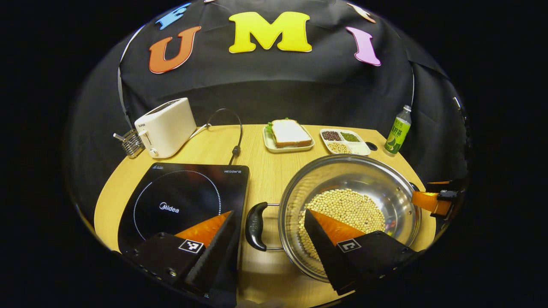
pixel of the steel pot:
355,173
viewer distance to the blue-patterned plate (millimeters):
not found
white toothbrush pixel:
no white toothbrush visible
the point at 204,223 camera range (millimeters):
106
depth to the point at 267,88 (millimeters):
506
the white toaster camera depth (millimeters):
294
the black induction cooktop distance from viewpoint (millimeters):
180
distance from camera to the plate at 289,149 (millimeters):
362
